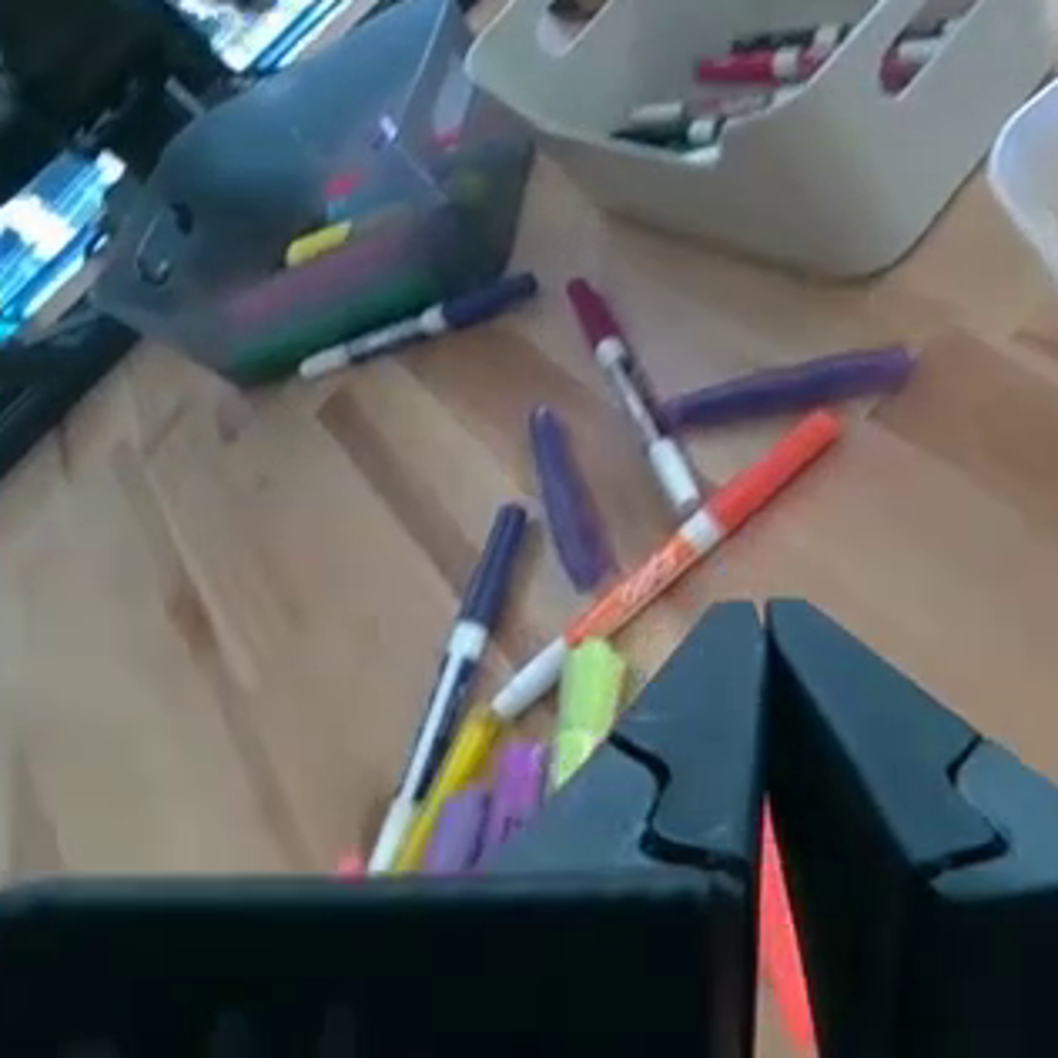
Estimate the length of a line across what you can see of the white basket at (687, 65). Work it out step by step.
Real size ~ 22.2 cm
Opposite edges: (470, 65), (1046, 65)
Size in the image = 1046 - 470 = 576 px
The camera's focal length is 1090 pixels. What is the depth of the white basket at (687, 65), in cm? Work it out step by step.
Distance from the camera = focal length * real size / size in the image = 1090 * 22.2 / 576 = 42.0 cm
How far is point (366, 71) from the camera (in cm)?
55.7
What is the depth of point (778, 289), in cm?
38.7
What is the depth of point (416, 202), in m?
0.465
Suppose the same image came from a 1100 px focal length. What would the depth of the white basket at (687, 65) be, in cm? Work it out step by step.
Distance from the camera = focal length * real size / size in the image = 1100 * 22.2 / 576 = 42.4 cm
